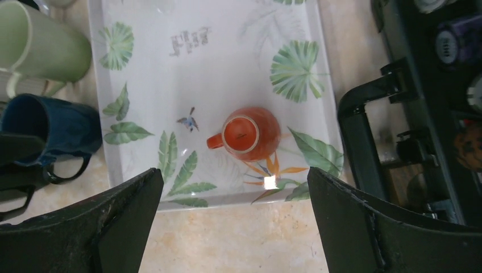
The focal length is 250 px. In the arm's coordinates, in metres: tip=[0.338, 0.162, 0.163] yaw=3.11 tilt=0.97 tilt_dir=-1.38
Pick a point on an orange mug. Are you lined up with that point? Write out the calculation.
Orange mug: at (248, 136)
Going straight down, the gripper lands at: (274, 163)
Gap right in the image: about -0.016 m
Gap up in the image: about 0.028 m
Image right, in the arm's axes = (cos(yaw), sin(yaw)) = (cos(3.11), sin(3.11)) = (-1.000, 0.032)
Image up, in the arm's axes = (-sin(yaw), cos(yaw)) = (-0.032, -1.000)
Move = gap right * image right + gap up * image up = -0.016 * (-1.000, 0.032) + 0.028 * (-0.032, -1.000) = (0.015, -0.029) m
Target = tip + move = (0.338, 0.162) + (0.015, -0.029) = (0.353, 0.133) m
Distance to move = sqrt(0.015^2 + (-0.029)^2) = 0.033 m
Lined up (within 0.02 m)? 0.033 >= 0.02, so no
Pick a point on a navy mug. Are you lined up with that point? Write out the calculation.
Navy mug: at (62, 121)
Going straight down, the gripper lands at: (274, 163)
Gap right in the image: about -0.254 m
Gap up in the image: about 0.049 m
Image right, in the arm's axes = (cos(yaw), sin(yaw)) = (cos(3.11), sin(3.11)) = (-1.000, 0.032)
Image up, in the arm's axes = (-sin(yaw), cos(yaw)) = (-0.032, -1.000)
Move = gap right * image right + gap up * image up = -0.254 * (-1.000, 0.032) + 0.049 * (-0.032, -1.000) = (0.252, -0.057) m
Target = tip + move = (0.338, 0.162) + (0.252, -0.057) = (0.590, 0.105) m
Distance to move = sqrt(0.252^2 + (-0.057)^2) = 0.258 m
Lined up (within 0.02 m)? 0.258 >= 0.02, so no
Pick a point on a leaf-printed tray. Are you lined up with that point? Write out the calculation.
Leaf-printed tray: at (198, 59)
Going straight down, the gripper lands at: (274, 163)
Gap right in the image: about -0.096 m
Gap up in the image: about 0.131 m
Image right, in the arm's axes = (cos(yaw), sin(yaw)) = (cos(3.11), sin(3.11)) = (-1.000, 0.032)
Image up, in the arm's axes = (-sin(yaw), cos(yaw)) = (-0.032, -1.000)
Move = gap right * image right + gap up * image up = -0.096 * (-1.000, 0.032) + 0.131 * (-0.032, -1.000) = (0.092, -0.134) m
Target = tip + move = (0.338, 0.162) + (0.092, -0.134) = (0.430, 0.028) m
Distance to move = sqrt(0.092^2 + (-0.134)^2) = 0.163 m
Lined up (within 0.02 m)? 0.163 >= 0.02, so no
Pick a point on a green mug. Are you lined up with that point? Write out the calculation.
Green mug: at (45, 52)
Going straight down, the gripper lands at: (274, 163)
Gap right in the image: about -0.281 m
Gap up in the image: about 0.138 m
Image right, in the arm's axes = (cos(yaw), sin(yaw)) = (cos(3.11), sin(3.11)) = (-1.000, 0.032)
Image up, in the arm's axes = (-sin(yaw), cos(yaw)) = (-0.032, -1.000)
Move = gap right * image right + gap up * image up = -0.281 * (-1.000, 0.032) + 0.138 * (-0.032, -1.000) = (0.277, -0.147) m
Target = tip + move = (0.338, 0.162) + (0.277, -0.147) = (0.615, 0.015) m
Distance to move = sqrt(0.277^2 + (-0.147)^2) = 0.314 m
Lined up (within 0.02 m)? 0.314 >= 0.02, so no
